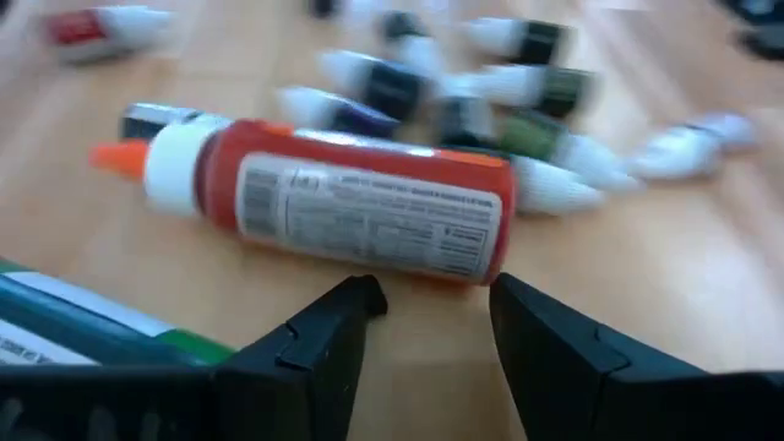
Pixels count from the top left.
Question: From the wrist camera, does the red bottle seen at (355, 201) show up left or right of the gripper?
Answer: Left

